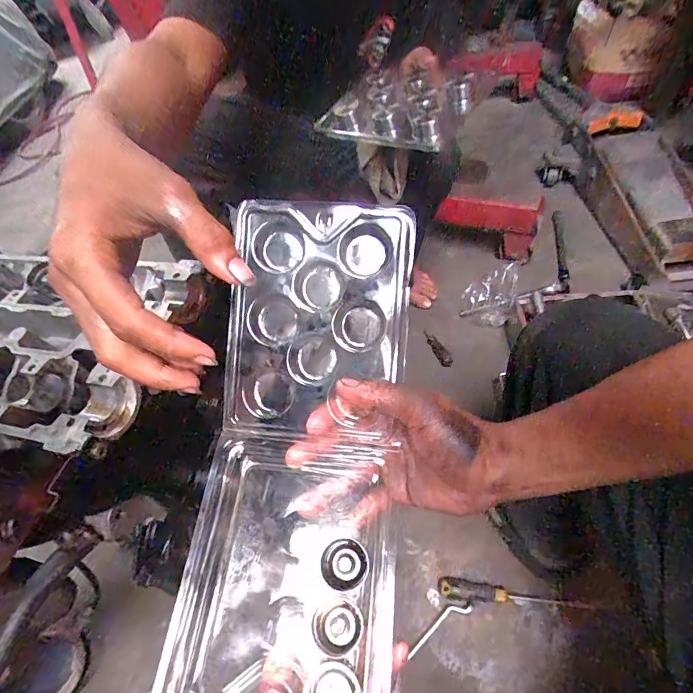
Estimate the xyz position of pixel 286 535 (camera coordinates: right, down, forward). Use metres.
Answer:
(-0.043, 0.137, 0.303)

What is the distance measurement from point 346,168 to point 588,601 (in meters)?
0.744

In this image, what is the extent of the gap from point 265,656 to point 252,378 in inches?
7.15

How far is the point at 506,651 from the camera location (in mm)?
638

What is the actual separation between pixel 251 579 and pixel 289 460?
0.083 meters

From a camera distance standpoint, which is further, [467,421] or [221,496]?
[221,496]

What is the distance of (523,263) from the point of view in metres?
1.035

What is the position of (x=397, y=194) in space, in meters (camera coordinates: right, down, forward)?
(0.075, -0.224, 0.617)

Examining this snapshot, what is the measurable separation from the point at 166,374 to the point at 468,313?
0.858 metres

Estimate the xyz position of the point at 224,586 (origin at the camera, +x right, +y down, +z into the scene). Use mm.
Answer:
(-83, 164, 286)

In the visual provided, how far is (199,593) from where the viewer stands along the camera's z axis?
0.928 ft

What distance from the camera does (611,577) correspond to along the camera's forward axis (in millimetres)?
643

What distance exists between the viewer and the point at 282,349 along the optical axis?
325 mm

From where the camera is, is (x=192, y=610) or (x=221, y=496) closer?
(x=192, y=610)

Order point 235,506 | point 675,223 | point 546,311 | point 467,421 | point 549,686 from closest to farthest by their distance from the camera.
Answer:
point 467,421 → point 235,506 → point 549,686 → point 546,311 → point 675,223

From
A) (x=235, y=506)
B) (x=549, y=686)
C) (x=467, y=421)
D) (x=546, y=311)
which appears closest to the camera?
(x=467, y=421)

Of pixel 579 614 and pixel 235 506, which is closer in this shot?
pixel 235 506

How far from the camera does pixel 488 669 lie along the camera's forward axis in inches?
24.77

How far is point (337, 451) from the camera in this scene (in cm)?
31.6

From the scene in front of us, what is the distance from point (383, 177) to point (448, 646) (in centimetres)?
71.1

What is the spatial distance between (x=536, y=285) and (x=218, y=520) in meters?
0.946

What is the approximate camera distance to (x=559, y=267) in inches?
39.71

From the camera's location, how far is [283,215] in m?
0.313
